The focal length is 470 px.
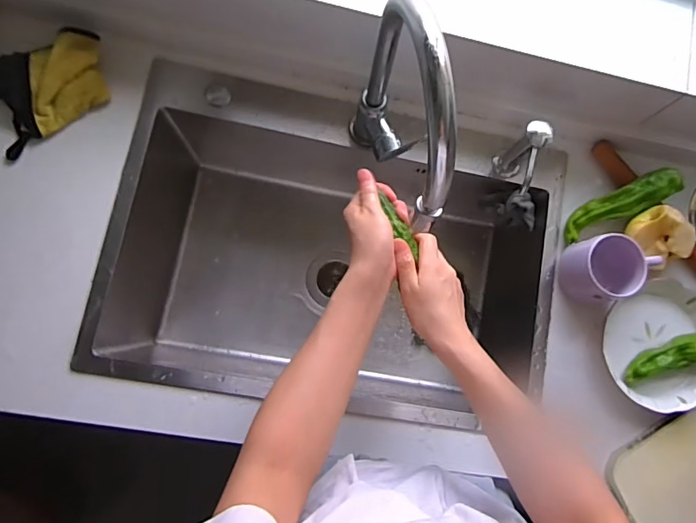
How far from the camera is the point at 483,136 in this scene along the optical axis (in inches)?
27.79

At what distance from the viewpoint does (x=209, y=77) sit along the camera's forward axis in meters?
0.687

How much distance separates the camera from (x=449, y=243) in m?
0.924

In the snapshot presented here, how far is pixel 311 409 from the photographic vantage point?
17.58 inches

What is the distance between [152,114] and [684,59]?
0.735 metres

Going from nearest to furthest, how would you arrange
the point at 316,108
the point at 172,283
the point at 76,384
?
the point at 76,384, the point at 316,108, the point at 172,283

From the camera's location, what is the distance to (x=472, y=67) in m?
0.687

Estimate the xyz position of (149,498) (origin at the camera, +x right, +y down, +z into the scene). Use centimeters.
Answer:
(-56.6, 68.0, 139.0)

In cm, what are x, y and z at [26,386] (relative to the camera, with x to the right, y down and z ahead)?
(-40.3, 15.8, 62.1)

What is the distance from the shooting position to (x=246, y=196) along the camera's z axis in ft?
2.839

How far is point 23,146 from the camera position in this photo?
2.148ft

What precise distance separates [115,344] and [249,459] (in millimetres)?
370

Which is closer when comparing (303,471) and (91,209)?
(303,471)

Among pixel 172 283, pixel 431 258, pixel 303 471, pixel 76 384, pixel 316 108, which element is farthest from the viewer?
pixel 172 283

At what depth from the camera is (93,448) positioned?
1.330 meters

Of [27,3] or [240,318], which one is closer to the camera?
[27,3]

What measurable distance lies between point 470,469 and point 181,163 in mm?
654

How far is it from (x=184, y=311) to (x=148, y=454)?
809 mm

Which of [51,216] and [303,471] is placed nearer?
[303,471]

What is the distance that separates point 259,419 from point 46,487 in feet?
3.679

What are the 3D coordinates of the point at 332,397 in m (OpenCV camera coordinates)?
(-0.014, 0.133, 0.462)

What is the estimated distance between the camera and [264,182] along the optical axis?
869 millimetres

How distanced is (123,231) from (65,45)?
0.246 metres
